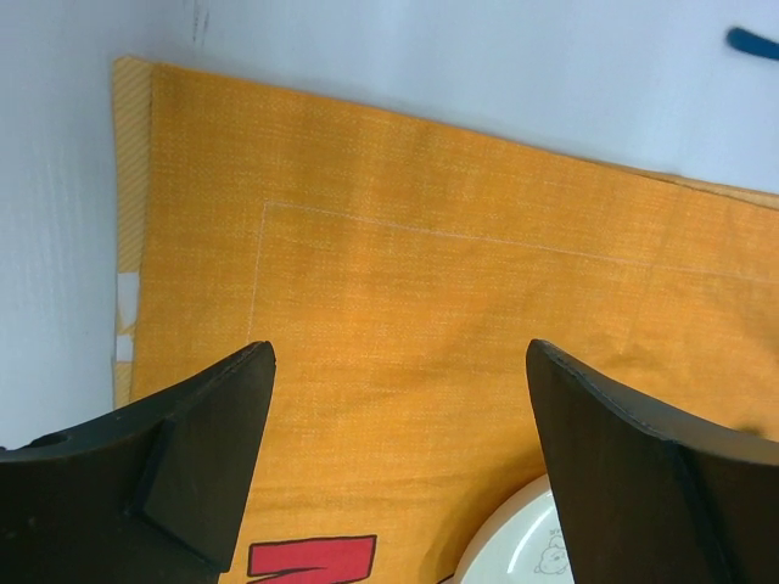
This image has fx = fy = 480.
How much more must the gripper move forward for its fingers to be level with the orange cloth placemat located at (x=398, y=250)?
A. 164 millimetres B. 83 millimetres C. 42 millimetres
B. 83 millimetres
